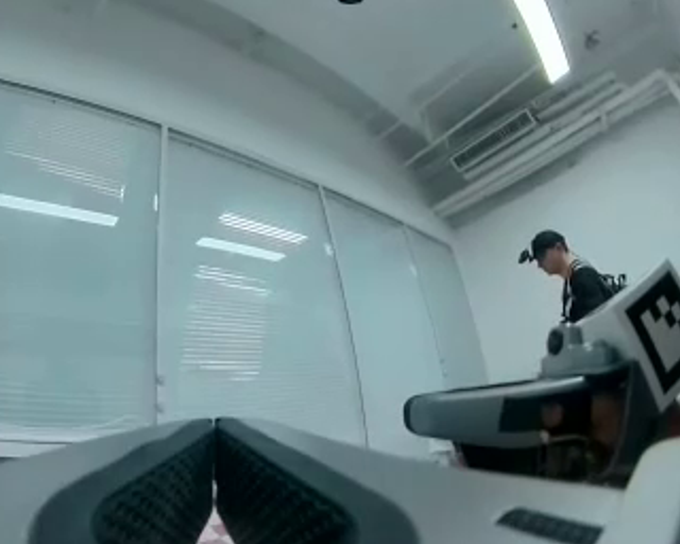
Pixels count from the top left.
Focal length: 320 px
distance from camera to pixel (302,279) (m):
1.6
pixel (86,426)/pixel (109,317) closer to camera:
pixel (86,426)
pixel (336,103) z-depth (m):
2.6
dist pixel (86,426) to pixel (245,24) (m):
2.4
camera-to-pixel (245,24) distance (m):
1.8
pixel (309,251) depth value (m):
1.7
